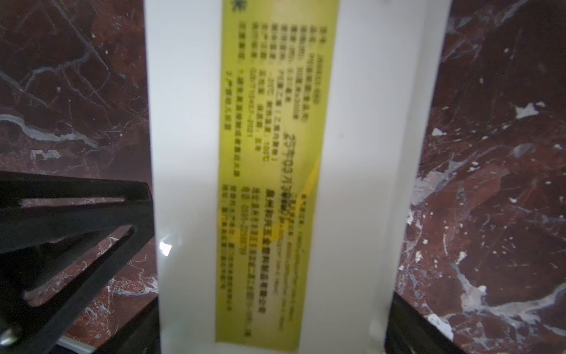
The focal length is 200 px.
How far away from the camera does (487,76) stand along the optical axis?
0.125 meters

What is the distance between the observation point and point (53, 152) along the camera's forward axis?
0.638ft

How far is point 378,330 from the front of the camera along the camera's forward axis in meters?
0.068

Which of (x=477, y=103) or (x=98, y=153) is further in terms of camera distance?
(x=98, y=153)

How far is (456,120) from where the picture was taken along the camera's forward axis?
13.3cm

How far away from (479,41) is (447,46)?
0.018m

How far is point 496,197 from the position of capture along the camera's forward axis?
0.138 meters

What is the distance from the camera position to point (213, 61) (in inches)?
2.08

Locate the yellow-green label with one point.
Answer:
(269, 171)

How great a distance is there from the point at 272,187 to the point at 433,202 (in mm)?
145

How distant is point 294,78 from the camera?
2.11 inches

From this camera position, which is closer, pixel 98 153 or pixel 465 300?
pixel 465 300

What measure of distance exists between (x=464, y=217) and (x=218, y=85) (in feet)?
0.600

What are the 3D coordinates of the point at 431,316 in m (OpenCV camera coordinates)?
(0.126, 0.105, 0.162)

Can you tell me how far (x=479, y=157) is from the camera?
0.442 ft

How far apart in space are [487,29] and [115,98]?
27.5 cm

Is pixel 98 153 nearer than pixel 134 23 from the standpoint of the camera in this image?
No

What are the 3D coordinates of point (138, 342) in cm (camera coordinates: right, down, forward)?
(-4.5, 5.0, 6.4)
